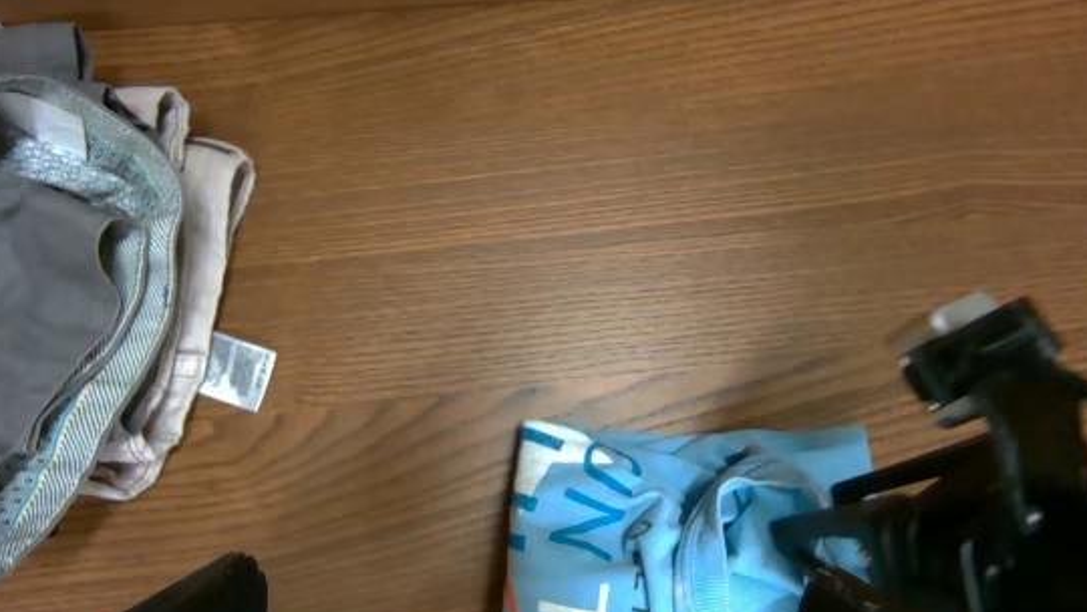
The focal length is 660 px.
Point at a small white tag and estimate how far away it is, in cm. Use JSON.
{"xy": [242, 361], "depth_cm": 37.7}
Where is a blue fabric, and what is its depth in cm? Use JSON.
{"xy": [653, 588], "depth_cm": 30.6}
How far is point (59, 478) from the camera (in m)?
0.29
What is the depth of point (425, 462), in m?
0.38
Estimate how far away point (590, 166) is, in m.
0.41
